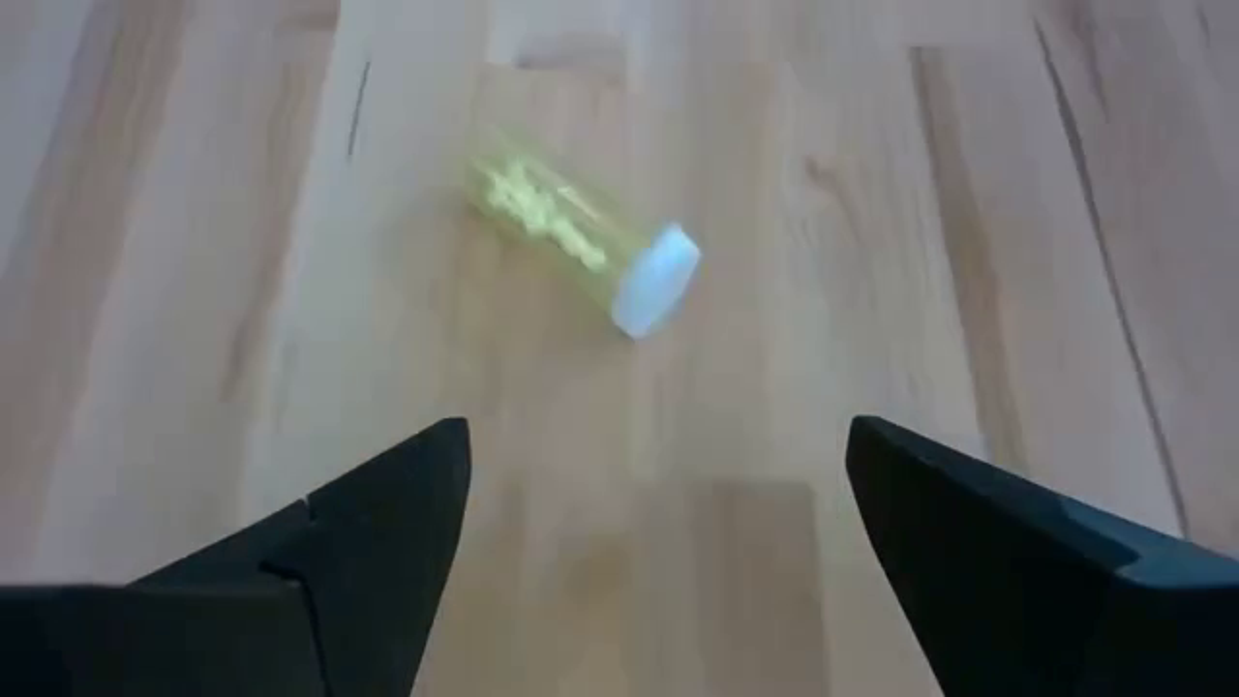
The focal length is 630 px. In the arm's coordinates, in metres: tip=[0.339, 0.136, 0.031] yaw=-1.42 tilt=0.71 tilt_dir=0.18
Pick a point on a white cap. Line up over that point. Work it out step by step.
White cap: pixel (655, 281)
Spot straight below the gripper: (664, 482)
Error right in the picture ≈ -0.002 m
Error up in the picture ≈ 0.046 m
Picture right, in the arm's axes = (cos(yaw), sin(yaw)) = (cos(-1.42), sin(-1.42)) = (0.150, -0.989)
Picture up, in the arm's axes = (-sin(yaw), cos(yaw)) = (0.989, 0.150)
Move = error right × picture right + error up × picture up = -0.002 × (0.150, -0.989) + 0.046 × (0.989, 0.150) = (0.045, 0.009) m
Goal = tip + move = (0.339, 0.136) + (0.045, 0.009) = (0.384, 0.145) m
Distance to move = √(0.045² + 0.009²) = 0.046 m
Already lined up (within 0.02 m)? 0.046 ≥ 0.02, so no
